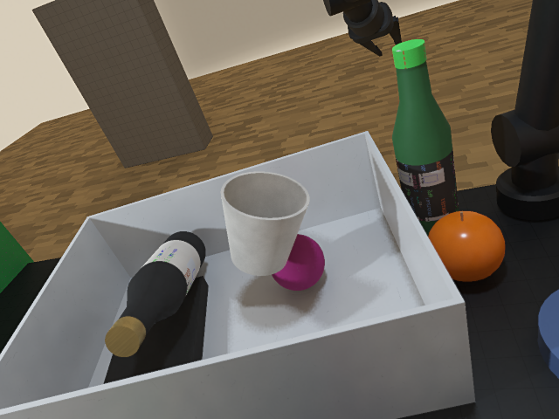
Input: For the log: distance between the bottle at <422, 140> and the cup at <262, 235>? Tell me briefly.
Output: 0.189 m
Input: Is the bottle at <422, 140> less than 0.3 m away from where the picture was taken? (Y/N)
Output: N
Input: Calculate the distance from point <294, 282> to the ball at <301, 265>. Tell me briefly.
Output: I'd say 0.022 m.
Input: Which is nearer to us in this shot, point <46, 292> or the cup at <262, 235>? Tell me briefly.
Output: The cup at <262, 235>, I think.
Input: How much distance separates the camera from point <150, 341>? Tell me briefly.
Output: 0.482 m, roughly.
